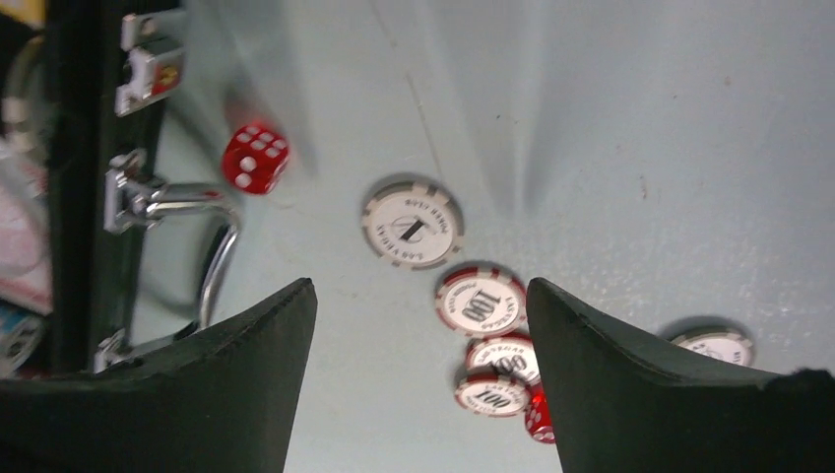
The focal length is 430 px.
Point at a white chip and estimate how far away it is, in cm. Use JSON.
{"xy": [413, 221], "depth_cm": 16.4}
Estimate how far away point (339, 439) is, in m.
0.271
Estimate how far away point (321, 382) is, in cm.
23.6
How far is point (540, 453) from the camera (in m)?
0.249
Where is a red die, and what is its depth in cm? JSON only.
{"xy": [256, 152], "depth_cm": 13.9}
